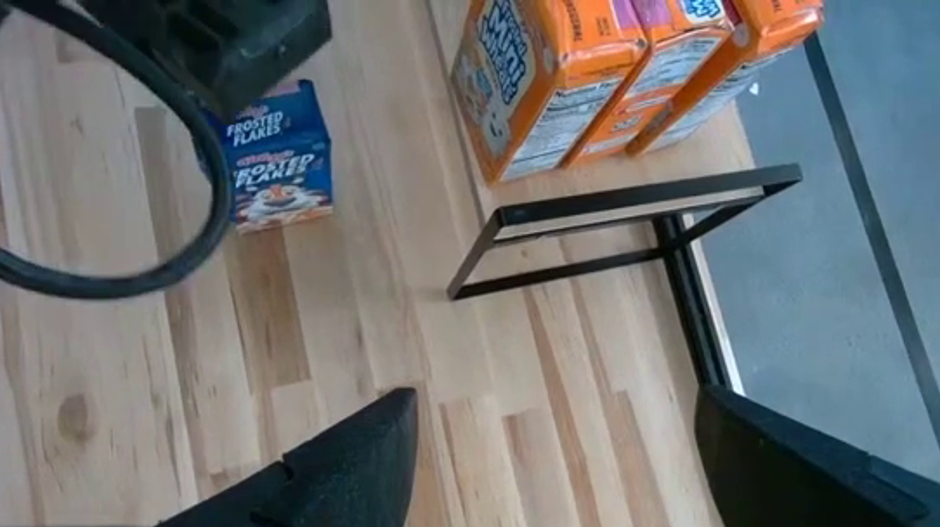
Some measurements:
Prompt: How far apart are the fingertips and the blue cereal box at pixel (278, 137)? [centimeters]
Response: 28.5 centimeters

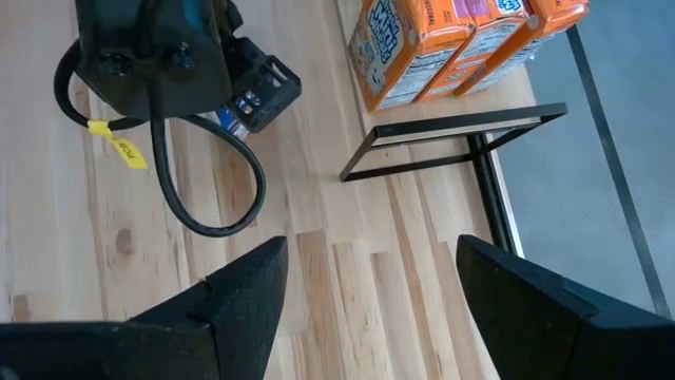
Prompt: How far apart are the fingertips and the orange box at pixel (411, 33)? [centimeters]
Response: 17.1 centimeters

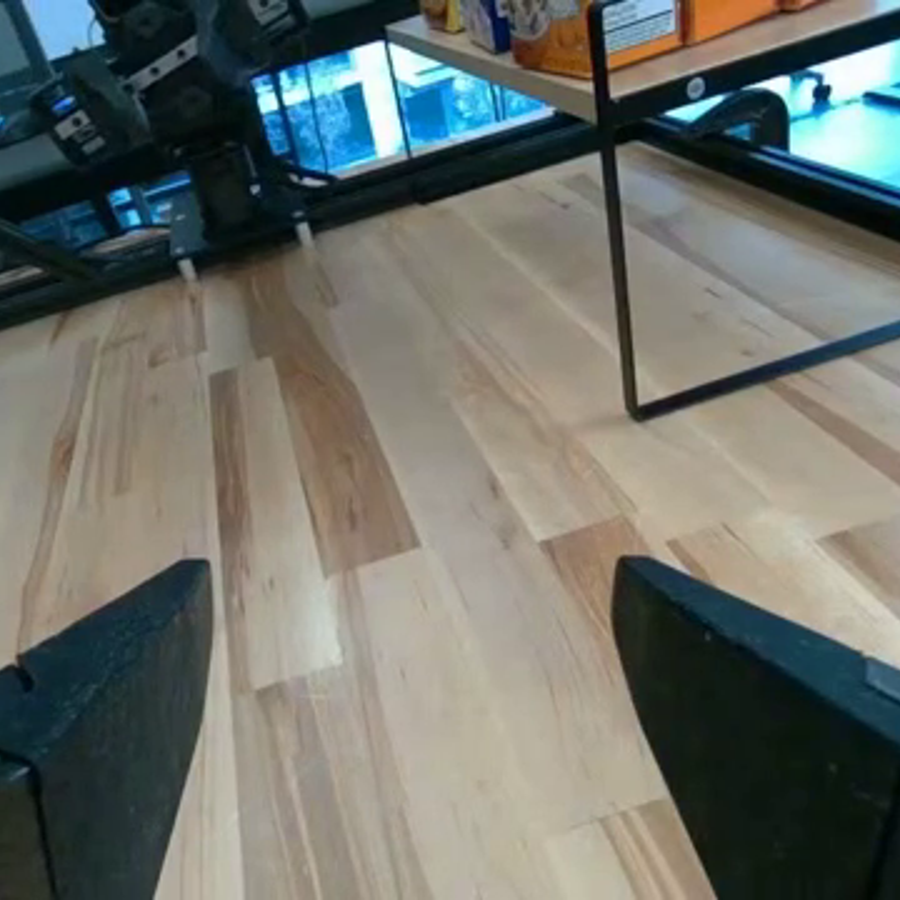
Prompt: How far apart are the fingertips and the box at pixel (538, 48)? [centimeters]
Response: 33.0 centimeters

